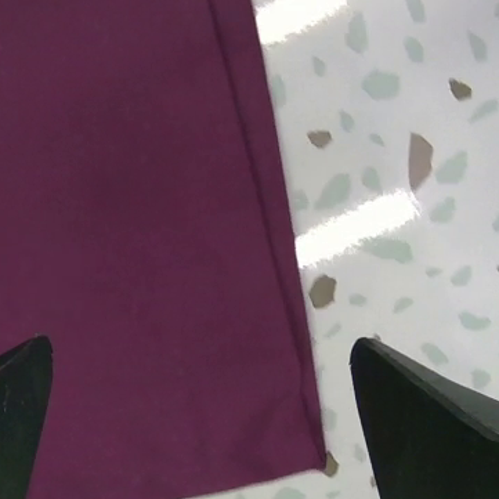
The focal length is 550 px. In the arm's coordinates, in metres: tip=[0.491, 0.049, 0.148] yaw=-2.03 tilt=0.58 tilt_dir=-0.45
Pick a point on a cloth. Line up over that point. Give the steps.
Cloth: pixel (15, 141)
Spot straight below the gripper: (206, 243)
Error right in the image ~ -0.091 m
Error up in the image ~ 0.050 m
Image right, in the arm's axes = (cos(yaw), sin(yaw)) = (cos(-2.03), sin(-2.03)) = (-0.443, -0.896)
Image up, in the arm's axes = (-sin(yaw), cos(yaw)) = (0.896, -0.443)
Move = error right * image right + error up * image up = -0.091 * (-0.443, -0.896) + 0.050 * (0.896, -0.443) = (0.085, 0.059) m
New position = tip + move = (0.491, 0.049) + (0.085, 0.059) = (0.576, 0.108) m
Length of the move = sqrt(0.085**2 + 0.059**2) = 0.103 m
Lined up before the move (within 0.02 m)? 0.103 >= 0.02, so no
